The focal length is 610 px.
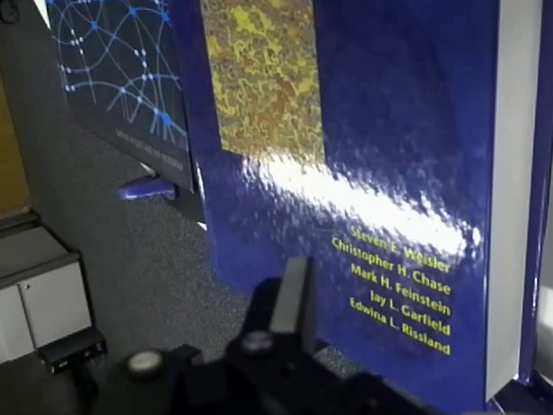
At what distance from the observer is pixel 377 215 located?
0.223 metres

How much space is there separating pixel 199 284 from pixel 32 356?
168.6 centimetres

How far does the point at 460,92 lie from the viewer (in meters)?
0.176

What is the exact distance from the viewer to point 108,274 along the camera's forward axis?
10.685 feet

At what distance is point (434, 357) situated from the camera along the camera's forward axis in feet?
0.735

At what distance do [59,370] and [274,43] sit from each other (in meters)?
3.772

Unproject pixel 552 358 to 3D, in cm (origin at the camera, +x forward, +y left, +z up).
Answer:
(26.6, -12.5, -6.9)

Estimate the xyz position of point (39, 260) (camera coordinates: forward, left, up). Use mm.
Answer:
(3556, 1265, -290)

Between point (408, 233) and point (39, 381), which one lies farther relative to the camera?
point (39, 381)

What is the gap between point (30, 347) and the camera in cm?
355.3

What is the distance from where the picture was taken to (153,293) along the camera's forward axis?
285.3 cm

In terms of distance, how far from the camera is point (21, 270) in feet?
11.380

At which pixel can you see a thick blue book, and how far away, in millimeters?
(405, 105), 196 millimeters

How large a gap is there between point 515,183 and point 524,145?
13 millimetres

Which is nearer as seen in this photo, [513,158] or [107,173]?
[513,158]

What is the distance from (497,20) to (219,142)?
0.536 feet

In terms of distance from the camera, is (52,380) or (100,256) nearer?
(100,256)

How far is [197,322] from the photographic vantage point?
2.566 metres
